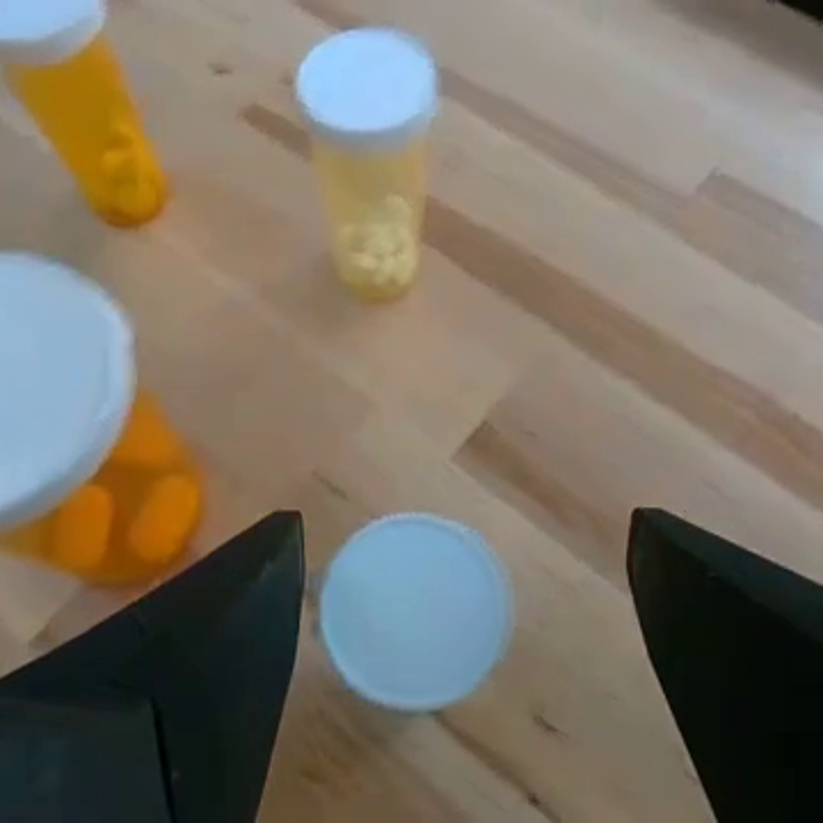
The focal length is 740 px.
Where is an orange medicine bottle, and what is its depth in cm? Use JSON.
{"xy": [42, 35], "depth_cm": 13.8}
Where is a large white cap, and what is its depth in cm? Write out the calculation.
Position in the image: (369, 72)
Edge pixels: (296, 88), (437, 88)
Size in the image = 437 - 296 = 141 px
Physical size ≈ 2.6 cm
Distance = focal length × physical size / size in the image = 740 × 2.6 / 141 = 13.6 cm
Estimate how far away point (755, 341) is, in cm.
18.2
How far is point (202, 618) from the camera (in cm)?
7.0
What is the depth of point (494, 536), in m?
0.164
